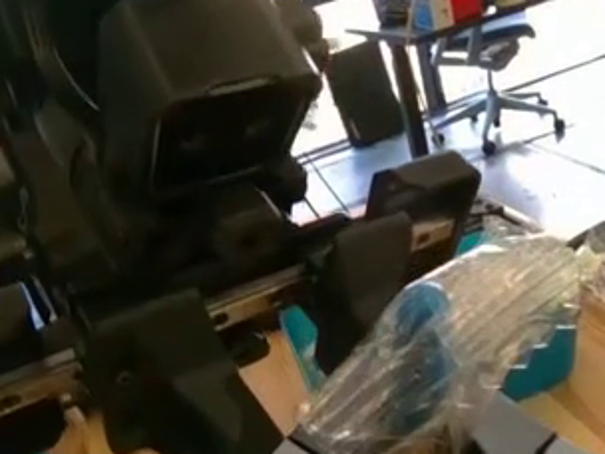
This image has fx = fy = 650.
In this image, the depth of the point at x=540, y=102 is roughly 335.4 centimeters.
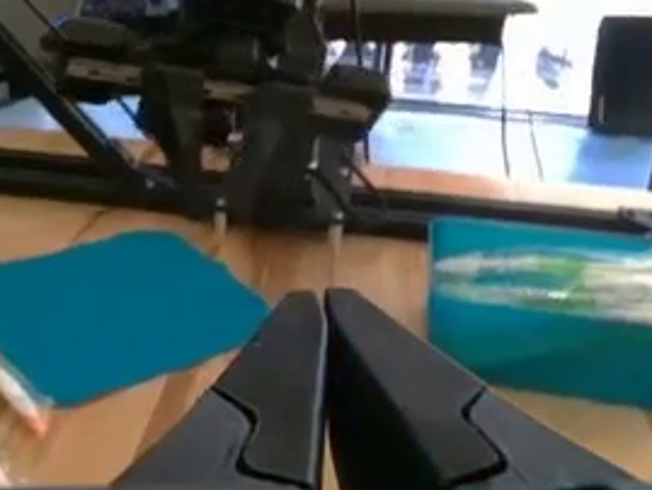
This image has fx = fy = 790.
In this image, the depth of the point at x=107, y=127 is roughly 91.0 centimeters.
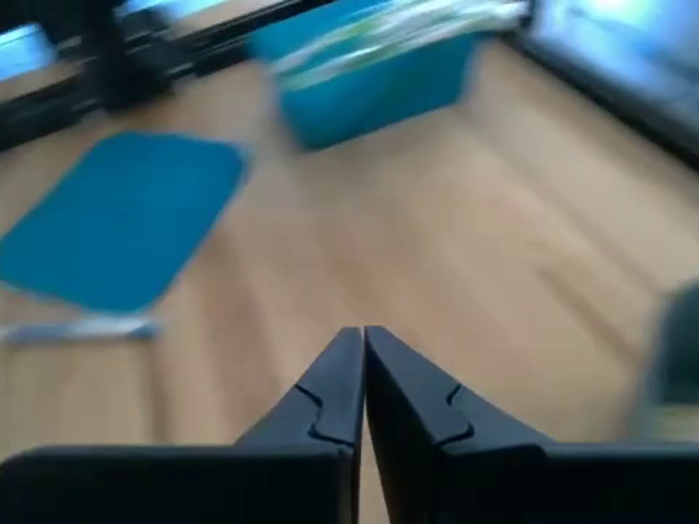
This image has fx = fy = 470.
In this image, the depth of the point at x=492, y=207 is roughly 35.5 centimeters.
